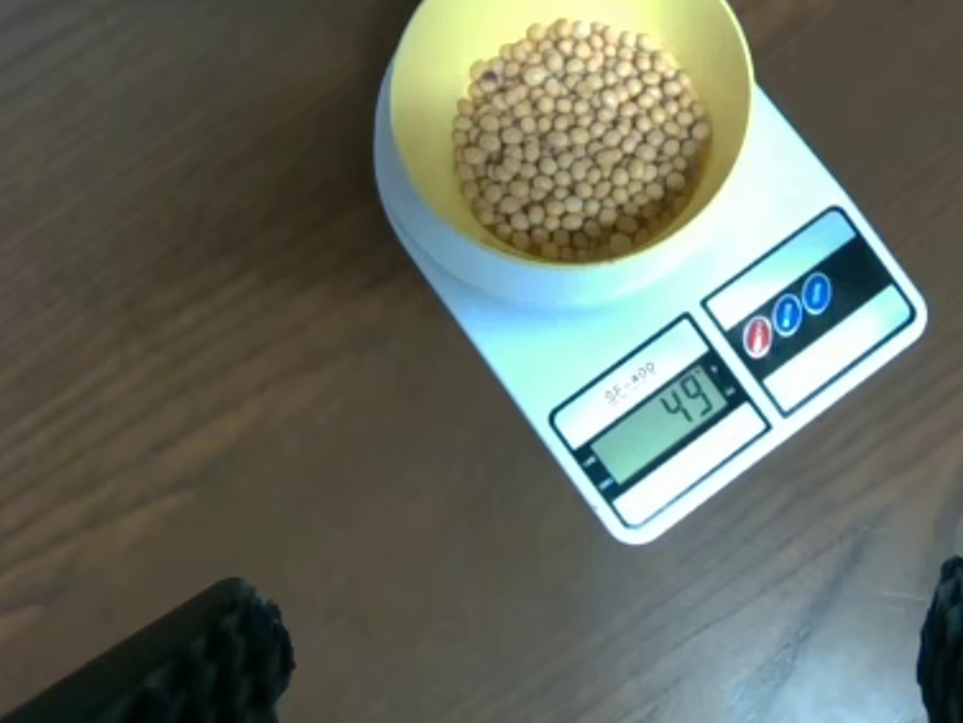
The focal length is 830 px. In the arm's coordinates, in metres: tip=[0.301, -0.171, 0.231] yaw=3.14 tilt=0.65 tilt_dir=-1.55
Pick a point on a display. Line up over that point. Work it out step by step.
Display: at (662, 412)
Spot straight below the gripper: (610, 536)
Offset right in the picture ≈ 0.020 m
Offset up in the picture ≈ 0.046 m
Picture right, in the arm's axes = (cos(yaw), sin(yaw)) = (cos(3.14), sin(3.14)) = (-1.000, 0.002)
Picture up, in the arm's axes = (-sin(yaw), cos(yaw)) = (-0.002, -1.000)
Move = offset right × picture right + offset up × picture up = 0.020 × (-1.000, 0.002) + 0.046 × (-0.002, -1.000) = (-0.020, -0.046) m
Target = tip + move = (0.301, -0.171) + (-0.020, -0.046) = (0.281, -0.217) m
Distance to move = √((-0.020)² + (-0.046)²) = 0.050 m
Lined up already (within 0.02 m)? 0.050 ≥ 0.02, so no
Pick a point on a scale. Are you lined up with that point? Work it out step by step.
Scale: at (535, 343)
Spot straight below the gripper: (610, 536)
Offset right in the picture ≈ -0.029 m
Offset up in the picture ≈ 0.072 m
Picture right, in the arm's axes = (cos(yaw), sin(yaw)) = (cos(3.14), sin(3.14)) = (-1.000, 0.002)
Picture up, in the arm's axes = (-sin(yaw), cos(yaw)) = (-0.002, -1.000)
Move = offset right × picture right + offset up × picture up = -0.029 × (-1.000, 0.002) + 0.072 × (-0.002, -1.000) = (0.029, -0.072) m
Target = tip + move = (0.301, -0.171) + (0.029, -0.072) = (0.330, -0.243) m
Distance to move = √(0.029² + (-0.072)²) = 0.078 m
Lined up (within 0.02 m)? 0.078 ≥ 0.02, so no
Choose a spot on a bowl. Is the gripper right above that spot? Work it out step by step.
Bowl: at (713, 49)
Spot straight below the gripper: (610, 536)
Offset right in the picture ≈ 0.035 m
Offset up in the picture ≈ 0.166 m
Picture right, in the arm's axes = (cos(yaw), sin(yaw)) = (cos(3.14), sin(3.14)) = (-1.000, 0.002)
Picture up, in the arm's axes = (-sin(yaw), cos(yaw)) = (-0.002, -1.000)
Move = offset right × picture right + offset up × picture up = 0.035 × (-1.000, 0.002) + 0.166 × (-0.002, -1.000) = (-0.035, -0.166) m
Target = tip + move = (0.301, -0.171) + (-0.035, -0.166) = (0.266, -0.337) m
Distance to move = √((-0.035)² + (-0.166)²) = 0.170 m
Lined up (within 0.02 m)? 0.170 ≥ 0.02, so no
